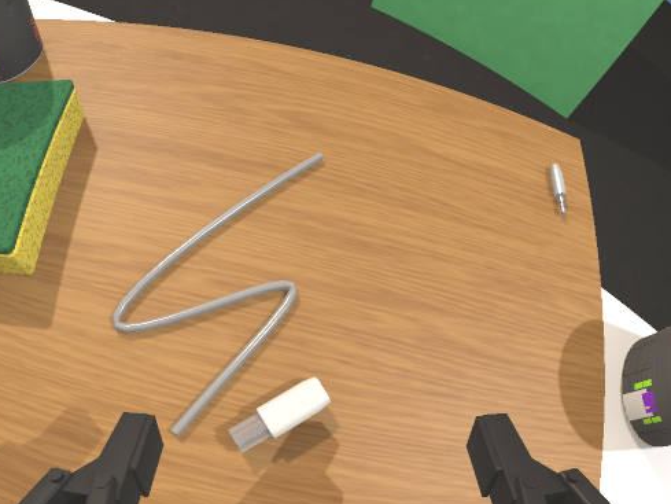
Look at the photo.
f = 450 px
is it lined up with the surface at <203, 360> within 0.04 metres or not Nope
Please check if the fingers are aligned to the plug located at <280, 414> within 0.01 metres. Nope
The surface at <384, 468> vs. the plug located at <559, 186> — which is nearer the gripper? The surface at <384, 468>
